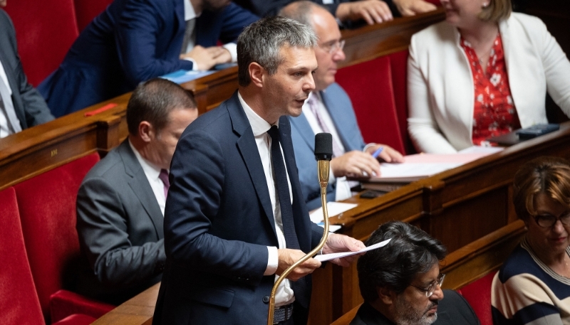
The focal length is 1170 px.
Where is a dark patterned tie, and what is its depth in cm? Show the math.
Position in the image: (286, 209)
Edge pixels: (271, 126), (304, 306)
Span in the image = sqrt((304 - 271)^2 + (306 - 126)^2) = 183 px
Actual span: about 41.7 cm
Distance from the camera = focal length * actual span / span in the image = 1170 * 41.7 / 183 = 266.6 cm
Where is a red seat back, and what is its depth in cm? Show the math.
Position in the image: (53, 225)
Edge pixels: (44, 316), (58, 167)
Span in the image = sqrt((58 - 44)^2 + (316 - 167)^2) = 150 px
Actual span: about 44.3 cm
Distance from the camera = focal length * actual span / span in the image = 1170 * 44.3 / 150 = 345.5 cm
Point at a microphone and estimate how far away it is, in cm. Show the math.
Position in the image: (323, 159)
Edge pixels: (323, 133), (323, 205)
Span in the image = 205 - 133 = 72 px
Actual span: about 15.4 cm
Distance from the camera = focal length * actual span / span in the image = 1170 * 15.4 / 72 = 250.2 cm
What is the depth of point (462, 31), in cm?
459.7
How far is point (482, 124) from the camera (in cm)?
456.3
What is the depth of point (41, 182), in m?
3.42
